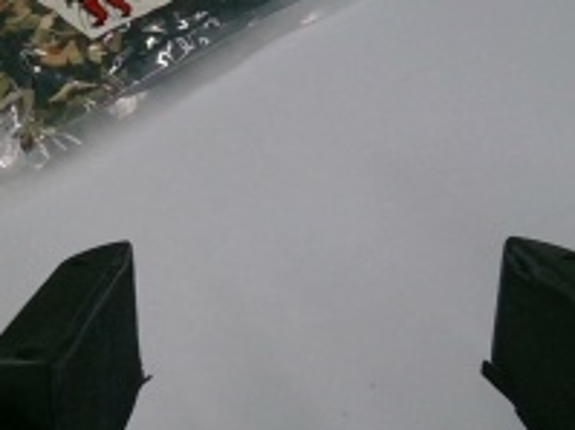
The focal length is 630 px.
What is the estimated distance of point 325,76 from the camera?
318mm

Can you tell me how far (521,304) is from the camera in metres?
0.09

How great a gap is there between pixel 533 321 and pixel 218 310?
14.9 cm

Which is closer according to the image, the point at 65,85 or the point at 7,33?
the point at 65,85

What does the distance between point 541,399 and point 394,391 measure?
0.375ft

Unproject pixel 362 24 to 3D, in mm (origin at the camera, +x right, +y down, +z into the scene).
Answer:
(41, -104, 350)

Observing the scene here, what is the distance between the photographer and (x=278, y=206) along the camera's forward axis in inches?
10.16

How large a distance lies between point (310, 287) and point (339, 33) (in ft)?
0.56

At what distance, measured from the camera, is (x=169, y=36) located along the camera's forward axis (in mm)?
321

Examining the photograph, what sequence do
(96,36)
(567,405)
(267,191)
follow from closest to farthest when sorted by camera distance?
(567,405)
(267,191)
(96,36)

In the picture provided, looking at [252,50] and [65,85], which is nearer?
[65,85]

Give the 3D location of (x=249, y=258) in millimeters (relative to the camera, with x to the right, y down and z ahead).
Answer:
(-15, 17, 239)

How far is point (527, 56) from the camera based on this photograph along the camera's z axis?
1.045 feet

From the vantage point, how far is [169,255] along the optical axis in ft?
0.80

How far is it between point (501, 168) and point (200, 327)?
0.461 ft

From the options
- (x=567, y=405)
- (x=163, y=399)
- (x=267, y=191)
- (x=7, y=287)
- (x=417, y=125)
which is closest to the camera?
(x=567, y=405)

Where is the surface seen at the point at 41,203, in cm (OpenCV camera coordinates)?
(-10.6, -0.5, 26.7)

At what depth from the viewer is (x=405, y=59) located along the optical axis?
32.4cm

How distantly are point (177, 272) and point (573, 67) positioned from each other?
0.21 metres

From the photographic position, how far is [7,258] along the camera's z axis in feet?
0.81

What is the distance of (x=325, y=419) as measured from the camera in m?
0.19

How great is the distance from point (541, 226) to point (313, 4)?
7.59 inches

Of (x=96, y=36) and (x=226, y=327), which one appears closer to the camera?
(x=226, y=327)
